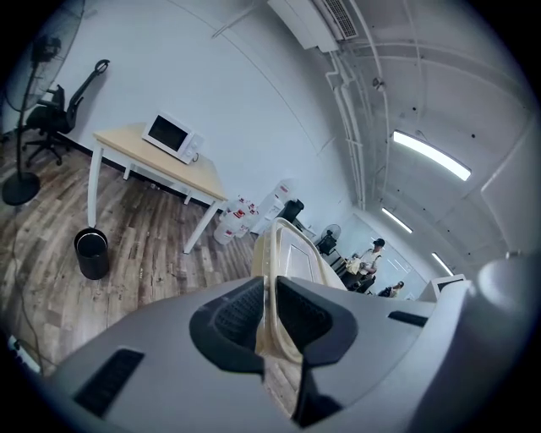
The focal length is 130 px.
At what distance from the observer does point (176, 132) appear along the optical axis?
2.527ft

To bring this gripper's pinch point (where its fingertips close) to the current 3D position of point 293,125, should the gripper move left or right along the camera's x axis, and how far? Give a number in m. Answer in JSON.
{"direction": "right", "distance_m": 0.432}

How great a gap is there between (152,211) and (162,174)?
957mm

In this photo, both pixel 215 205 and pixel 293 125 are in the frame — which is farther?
pixel 293 125

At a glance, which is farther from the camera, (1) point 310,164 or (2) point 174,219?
(1) point 310,164

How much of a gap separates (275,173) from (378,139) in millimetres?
3056

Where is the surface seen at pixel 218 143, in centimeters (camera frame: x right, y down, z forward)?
(-76.8, -107.9, 172.3)

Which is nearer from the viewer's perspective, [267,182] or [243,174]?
[243,174]

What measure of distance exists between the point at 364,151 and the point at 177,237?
4681mm

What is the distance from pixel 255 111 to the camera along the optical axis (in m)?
1.662

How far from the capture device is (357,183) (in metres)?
3.723

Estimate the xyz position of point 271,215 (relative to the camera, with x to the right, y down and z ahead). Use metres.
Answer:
(0.041, 0.000, 2.764)

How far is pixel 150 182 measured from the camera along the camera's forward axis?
1.500 m

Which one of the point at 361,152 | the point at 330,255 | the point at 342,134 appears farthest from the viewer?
the point at 330,255

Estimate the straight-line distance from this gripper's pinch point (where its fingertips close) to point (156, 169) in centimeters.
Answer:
96.8

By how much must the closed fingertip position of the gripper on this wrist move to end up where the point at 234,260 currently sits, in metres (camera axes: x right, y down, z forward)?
(-0.496, 0.580, 1.595)

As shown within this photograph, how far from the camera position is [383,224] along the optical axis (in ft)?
15.043

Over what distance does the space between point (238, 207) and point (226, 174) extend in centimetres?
61.2

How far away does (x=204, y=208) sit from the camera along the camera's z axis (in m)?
2.231

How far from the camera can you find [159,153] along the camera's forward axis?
2.395 feet

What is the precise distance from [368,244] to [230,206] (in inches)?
221.98

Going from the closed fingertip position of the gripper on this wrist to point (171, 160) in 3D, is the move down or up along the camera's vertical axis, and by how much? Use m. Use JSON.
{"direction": "up", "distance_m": 0.473}

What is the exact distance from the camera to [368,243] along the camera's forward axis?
469.2 centimetres

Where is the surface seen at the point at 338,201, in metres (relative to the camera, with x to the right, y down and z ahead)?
(2.613, -0.516, 4.582)

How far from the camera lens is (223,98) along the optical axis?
1359 millimetres

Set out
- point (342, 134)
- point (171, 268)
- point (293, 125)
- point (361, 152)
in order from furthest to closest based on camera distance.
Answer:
point (342, 134)
point (361, 152)
point (293, 125)
point (171, 268)

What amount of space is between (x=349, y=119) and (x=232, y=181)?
100.15 inches
